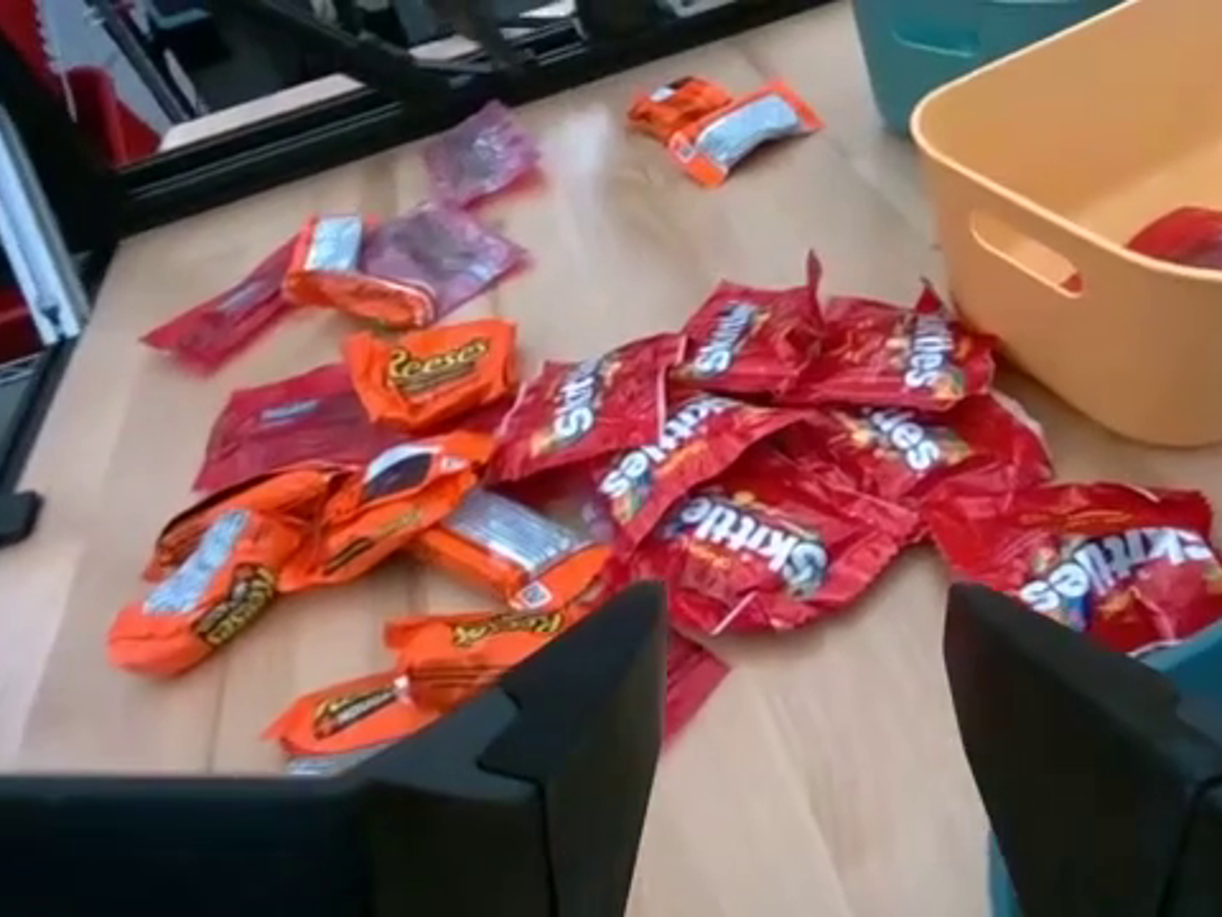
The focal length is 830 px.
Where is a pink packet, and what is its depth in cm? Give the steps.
Position in the image: (482, 154)
Edges: (436, 185), (522, 130)
Span in the image = √((522 − 436)² + (185 − 130)²) = 102 px
Actual span ≈ 6.3 cm
Distance = focal length × actual span ÷ span in the image = 830 × 6.3 ÷ 102 = 51.3 cm
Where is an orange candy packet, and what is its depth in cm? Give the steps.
Position in the image: (431, 373)
Edges: (355, 385), (509, 369)
Span in the image = √((509 − 355)² + (385 − 369)²) = 155 px
Actual span ≈ 5.9 cm
Distance = focal length × actual span ÷ span in the image = 830 × 5.9 ÷ 155 = 31.6 cm
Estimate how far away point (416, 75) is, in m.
0.530
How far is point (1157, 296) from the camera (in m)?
0.212
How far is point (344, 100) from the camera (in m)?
0.564
